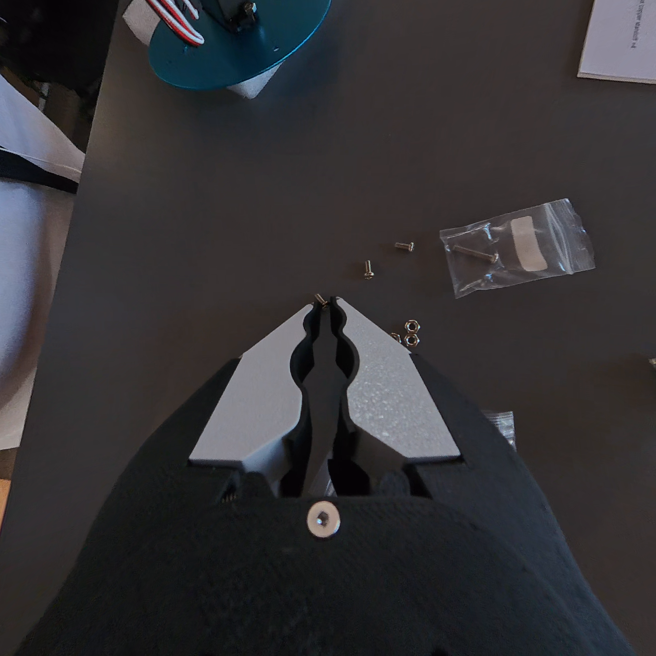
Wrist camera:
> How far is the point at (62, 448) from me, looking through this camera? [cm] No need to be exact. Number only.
17
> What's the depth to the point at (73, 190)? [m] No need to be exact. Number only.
0.23
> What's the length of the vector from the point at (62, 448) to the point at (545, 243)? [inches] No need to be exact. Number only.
12
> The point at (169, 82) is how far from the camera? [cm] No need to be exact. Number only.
16
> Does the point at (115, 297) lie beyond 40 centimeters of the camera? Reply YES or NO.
NO
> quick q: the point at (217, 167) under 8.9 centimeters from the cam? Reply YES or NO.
NO
